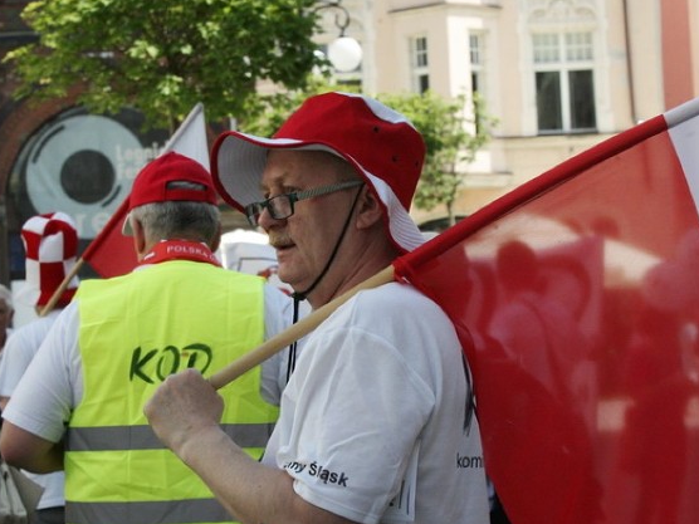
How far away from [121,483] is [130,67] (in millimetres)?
18570

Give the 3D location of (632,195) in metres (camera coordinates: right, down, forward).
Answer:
(0.51, -0.12, 2.90)

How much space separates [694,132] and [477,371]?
583 millimetres

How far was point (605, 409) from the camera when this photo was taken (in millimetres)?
2883

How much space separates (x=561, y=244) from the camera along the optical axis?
2970 millimetres

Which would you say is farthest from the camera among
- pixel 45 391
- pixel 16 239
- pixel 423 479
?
pixel 16 239

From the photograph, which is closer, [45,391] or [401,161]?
[401,161]

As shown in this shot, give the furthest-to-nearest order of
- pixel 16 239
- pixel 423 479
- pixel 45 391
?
pixel 16 239 > pixel 45 391 > pixel 423 479

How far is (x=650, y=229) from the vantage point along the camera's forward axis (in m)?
2.88

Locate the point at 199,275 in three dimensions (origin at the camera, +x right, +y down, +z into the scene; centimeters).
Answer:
(-44, 4, 466)

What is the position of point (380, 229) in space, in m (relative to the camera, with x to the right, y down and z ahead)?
(0.06, -0.06, 3.16)

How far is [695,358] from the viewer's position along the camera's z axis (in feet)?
9.21

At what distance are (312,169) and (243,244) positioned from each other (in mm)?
10270

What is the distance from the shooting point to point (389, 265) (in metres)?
3.14

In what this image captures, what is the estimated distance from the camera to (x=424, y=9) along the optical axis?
31743mm

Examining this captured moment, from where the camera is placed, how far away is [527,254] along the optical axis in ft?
9.87

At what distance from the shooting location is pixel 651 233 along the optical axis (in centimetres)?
288

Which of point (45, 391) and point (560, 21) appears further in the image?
point (560, 21)

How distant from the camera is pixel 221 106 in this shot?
22383 mm

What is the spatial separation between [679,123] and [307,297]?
81cm

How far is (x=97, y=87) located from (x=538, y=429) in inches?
826

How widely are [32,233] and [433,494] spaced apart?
586 cm

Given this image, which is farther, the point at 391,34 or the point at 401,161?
the point at 391,34
